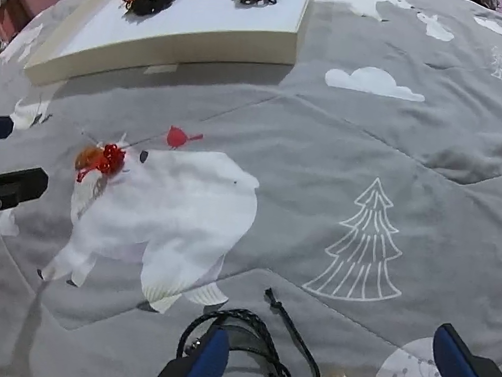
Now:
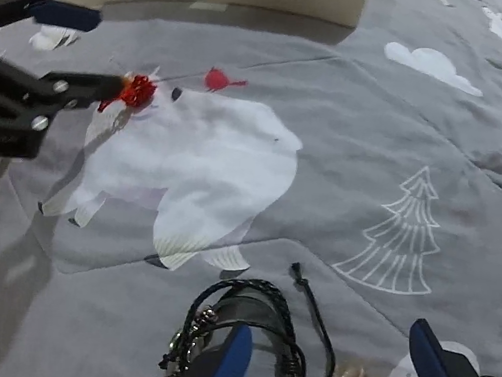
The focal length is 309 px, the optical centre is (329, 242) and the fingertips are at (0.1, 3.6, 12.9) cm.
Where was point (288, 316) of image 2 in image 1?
[269, 337]
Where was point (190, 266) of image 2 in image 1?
[177, 307]
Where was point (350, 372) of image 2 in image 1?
out of view
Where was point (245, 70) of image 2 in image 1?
[201, 124]
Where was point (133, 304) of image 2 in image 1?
[130, 348]
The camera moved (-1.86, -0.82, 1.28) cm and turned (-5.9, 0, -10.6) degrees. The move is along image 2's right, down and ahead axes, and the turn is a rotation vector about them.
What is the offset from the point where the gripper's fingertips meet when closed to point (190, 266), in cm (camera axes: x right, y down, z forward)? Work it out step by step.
Match in image 1: (177, 307)
Lens distortion: too large to triangulate
Depth ≈ 14.3 cm
Right of the camera ≈ -6.9 cm
Down from the camera ≈ 1.2 cm
From the fingertips = (right, down, depth) − fingertips = (-6.9, 1.2, 14.3) − (0.1, 3.6, 12.9) = (-7.0, -2.4, 1.4) cm
Is that point where the fingertips would close? no
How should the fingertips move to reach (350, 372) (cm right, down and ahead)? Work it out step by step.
Match in image 1: out of view, so can't triangulate
Depth ≈ 13.6 cm
Right of the camera ≈ 1.0 cm
Down from the camera ≈ 6.1 cm
From the fingertips = (right, down, depth) − fingertips = (1.0, 6.1, 13.6) − (0.1, 3.6, 12.9) = (0.9, 2.5, 0.7) cm
Is that point where the fingertips would close? no
